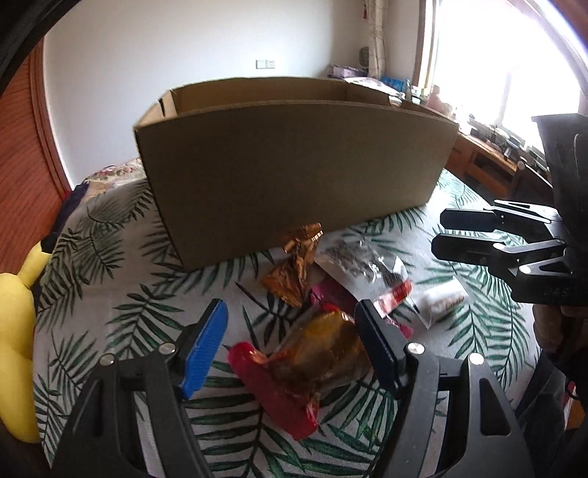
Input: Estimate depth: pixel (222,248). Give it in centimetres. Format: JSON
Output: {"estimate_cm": 17.0}
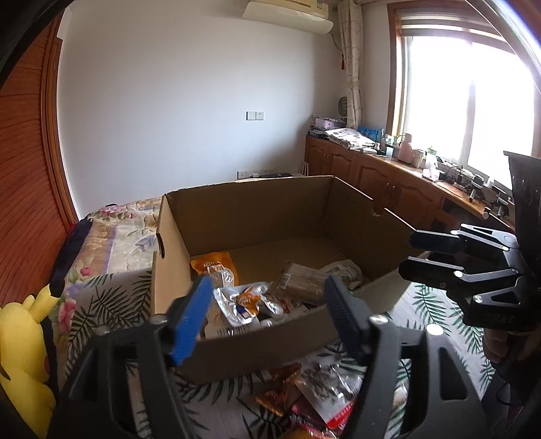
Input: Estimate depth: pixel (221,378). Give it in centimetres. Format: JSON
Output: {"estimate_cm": 16.7}
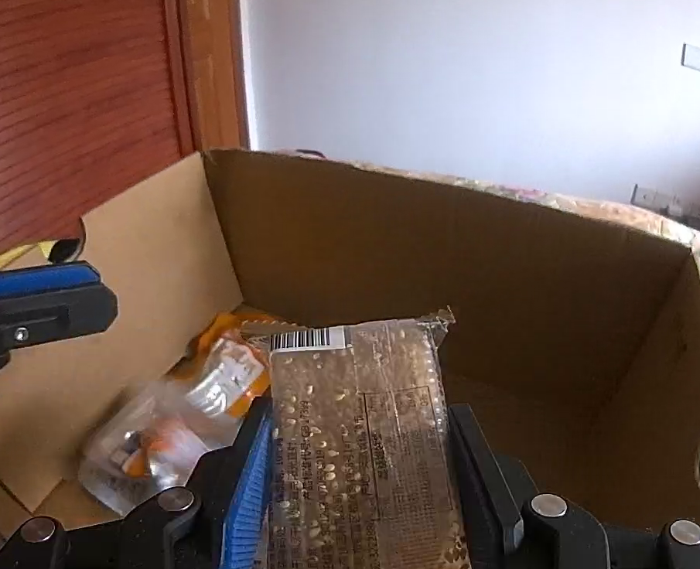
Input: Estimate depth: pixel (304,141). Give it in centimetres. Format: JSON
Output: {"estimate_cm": 218.8}
